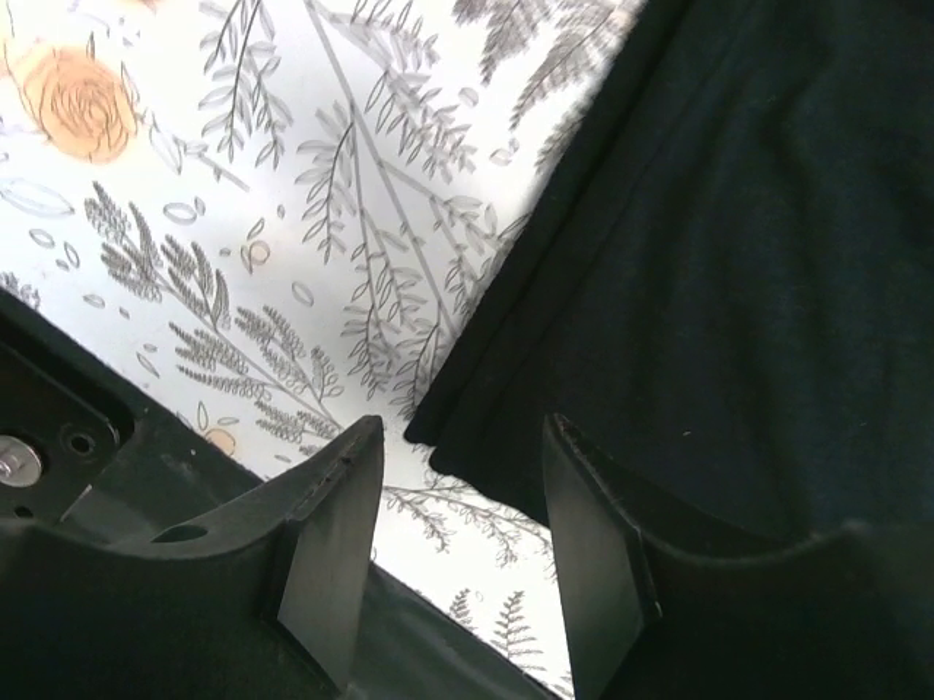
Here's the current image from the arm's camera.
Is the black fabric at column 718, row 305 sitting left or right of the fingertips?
right
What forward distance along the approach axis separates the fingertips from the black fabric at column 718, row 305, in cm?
approximately 3.6 centimetres
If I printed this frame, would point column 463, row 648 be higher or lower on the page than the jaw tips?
lower
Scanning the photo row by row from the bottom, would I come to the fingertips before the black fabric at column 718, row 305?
yes
